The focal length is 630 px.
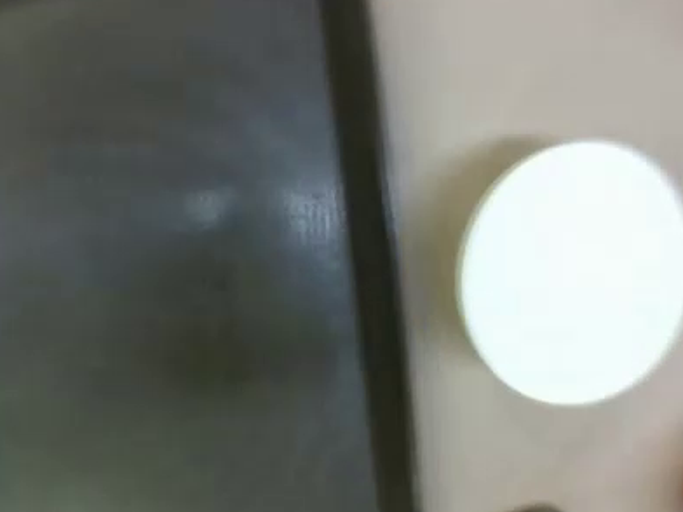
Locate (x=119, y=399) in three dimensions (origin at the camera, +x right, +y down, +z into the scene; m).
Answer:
(-0.105, 0.067, 0.280)

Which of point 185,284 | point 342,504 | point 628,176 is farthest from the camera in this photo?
point 342,504

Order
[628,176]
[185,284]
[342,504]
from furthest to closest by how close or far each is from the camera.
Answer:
[342,504]
[185,284]
[628,176]

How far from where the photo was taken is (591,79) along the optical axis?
297mm

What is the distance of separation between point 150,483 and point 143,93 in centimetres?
18.7

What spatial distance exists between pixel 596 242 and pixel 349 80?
126 millimetres

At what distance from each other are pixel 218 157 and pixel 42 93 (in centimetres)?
8.6

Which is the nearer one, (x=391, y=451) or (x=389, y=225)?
(x=389, y=225)

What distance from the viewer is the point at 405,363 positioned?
0.891ft

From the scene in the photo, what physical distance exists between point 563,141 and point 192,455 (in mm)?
239

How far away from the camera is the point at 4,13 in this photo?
24.7cm

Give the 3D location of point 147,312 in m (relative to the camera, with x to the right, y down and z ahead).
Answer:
(-0.088, 0.025, 0.276)

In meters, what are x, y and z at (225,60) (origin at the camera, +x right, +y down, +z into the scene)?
(-0.049, -0.087, 0.266)

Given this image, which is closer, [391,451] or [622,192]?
[622,192]

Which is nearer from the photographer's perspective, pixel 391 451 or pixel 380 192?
pixel 380 192

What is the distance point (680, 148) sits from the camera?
12.18 inches

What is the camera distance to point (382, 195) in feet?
0.862

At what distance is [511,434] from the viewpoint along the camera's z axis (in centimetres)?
31.7

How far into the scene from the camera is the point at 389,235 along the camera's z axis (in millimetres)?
264

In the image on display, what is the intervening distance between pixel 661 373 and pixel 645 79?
163 millimetres

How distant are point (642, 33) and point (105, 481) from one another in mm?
361

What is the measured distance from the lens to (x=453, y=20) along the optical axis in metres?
0.283

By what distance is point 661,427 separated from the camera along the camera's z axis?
33.3 cm
